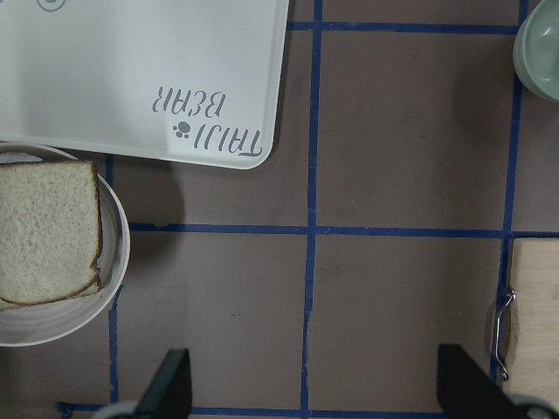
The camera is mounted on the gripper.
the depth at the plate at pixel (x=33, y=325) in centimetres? 47.1
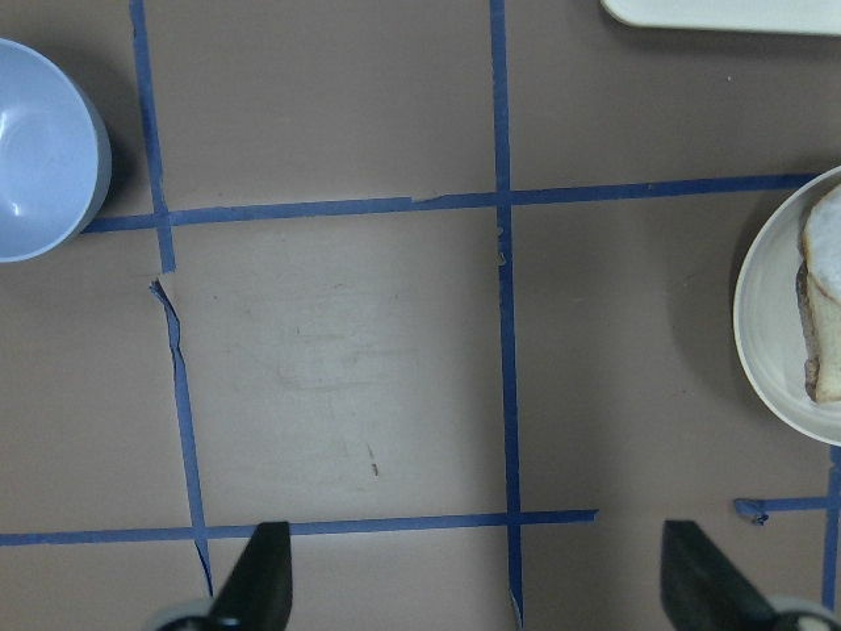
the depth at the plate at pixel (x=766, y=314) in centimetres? 42.8
